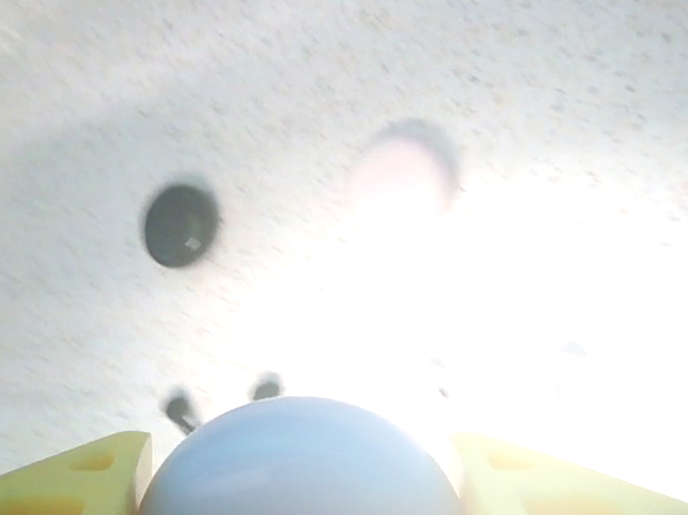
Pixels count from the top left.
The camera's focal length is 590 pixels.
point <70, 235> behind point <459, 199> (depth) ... 4.3 inches
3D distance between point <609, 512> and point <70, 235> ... 15.1 inches
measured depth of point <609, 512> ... 2.9 inches
